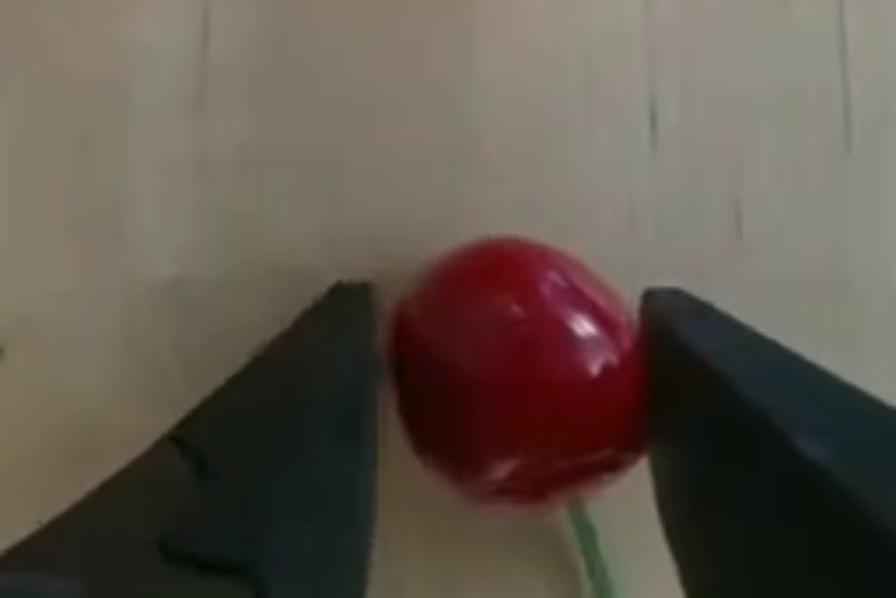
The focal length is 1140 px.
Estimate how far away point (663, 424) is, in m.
0.098
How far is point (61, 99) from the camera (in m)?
0.110
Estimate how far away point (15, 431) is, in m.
0.108
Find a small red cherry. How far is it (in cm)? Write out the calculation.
Pixel: (516, 368)
Opposite edges: (518, 239), (518, 505)
Apparent size = 505 - 239 = 266 px
Physical size ~ 2.4 cm
Distance = focal length * physical size / apparent size = 1140 * 2.4 / 266 = 10.3 cm
